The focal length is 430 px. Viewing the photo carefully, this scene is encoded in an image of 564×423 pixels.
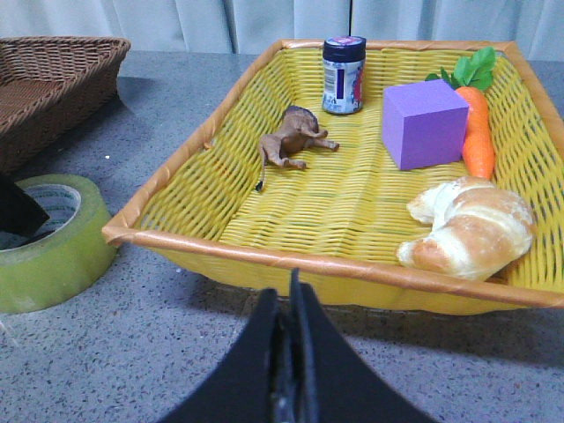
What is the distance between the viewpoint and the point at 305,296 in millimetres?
104

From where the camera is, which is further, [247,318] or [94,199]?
[94,199]

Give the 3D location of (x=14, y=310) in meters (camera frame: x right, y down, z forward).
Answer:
(-0.192, 0.079, 0.317)

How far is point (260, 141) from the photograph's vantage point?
1.406ft

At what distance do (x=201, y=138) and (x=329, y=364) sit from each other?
327mm

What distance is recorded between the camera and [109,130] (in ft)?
1.767

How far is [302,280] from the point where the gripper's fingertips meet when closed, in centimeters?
14.2

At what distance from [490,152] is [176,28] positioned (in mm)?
554

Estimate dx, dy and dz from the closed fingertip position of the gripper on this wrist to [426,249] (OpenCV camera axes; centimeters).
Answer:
(9.0, -0.1, 15.9)

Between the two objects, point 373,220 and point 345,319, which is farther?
point 373,220

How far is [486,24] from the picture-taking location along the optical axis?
630 mm

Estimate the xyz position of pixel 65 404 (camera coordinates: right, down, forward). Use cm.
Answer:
(-12.7, 12.1, 26.1)

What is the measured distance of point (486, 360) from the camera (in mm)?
268

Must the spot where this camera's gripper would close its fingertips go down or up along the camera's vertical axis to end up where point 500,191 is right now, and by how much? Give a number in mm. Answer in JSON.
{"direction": "up", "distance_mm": 38}

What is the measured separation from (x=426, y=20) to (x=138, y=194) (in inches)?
21.25

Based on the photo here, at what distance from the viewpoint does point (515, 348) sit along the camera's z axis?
10.77 inches

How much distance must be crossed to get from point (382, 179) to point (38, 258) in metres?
0.292

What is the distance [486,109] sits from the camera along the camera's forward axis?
0.435 meters

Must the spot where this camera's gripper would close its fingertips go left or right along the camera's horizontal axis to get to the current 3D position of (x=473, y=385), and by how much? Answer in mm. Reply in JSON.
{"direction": "right", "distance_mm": 111}

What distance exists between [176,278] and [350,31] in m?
0.500

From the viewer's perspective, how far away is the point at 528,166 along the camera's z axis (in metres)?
0.345

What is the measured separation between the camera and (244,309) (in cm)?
31.0

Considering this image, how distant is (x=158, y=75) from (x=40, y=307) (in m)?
0.450

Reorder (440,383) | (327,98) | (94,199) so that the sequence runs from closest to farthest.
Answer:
(440,383)
(94,199)
(327,98)

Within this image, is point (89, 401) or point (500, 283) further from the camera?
point (500, 283)

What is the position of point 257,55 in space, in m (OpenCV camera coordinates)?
(-0.036, -0.243, 0.724)

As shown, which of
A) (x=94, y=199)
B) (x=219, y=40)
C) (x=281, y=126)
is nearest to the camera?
(x=94, y=199)
